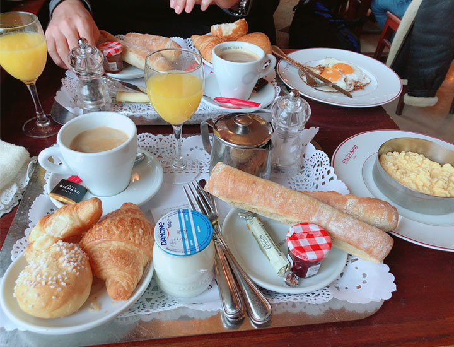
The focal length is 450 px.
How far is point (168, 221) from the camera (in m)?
0.421
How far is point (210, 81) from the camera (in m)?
0.743
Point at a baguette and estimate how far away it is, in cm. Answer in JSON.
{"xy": [298, 211], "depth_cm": 47.4}
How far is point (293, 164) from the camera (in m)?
0.591
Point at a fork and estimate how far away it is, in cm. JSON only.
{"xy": [243, 278], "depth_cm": 44.1}
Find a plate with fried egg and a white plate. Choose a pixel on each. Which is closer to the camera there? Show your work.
Plate with fried egg: pixel (344, 76), depth ≈ 78.5 cm
White plate: pixel (262, 263), depth ≈ 46.3 cm
Comparison: 46.3 < 78.5
Answer: white plate
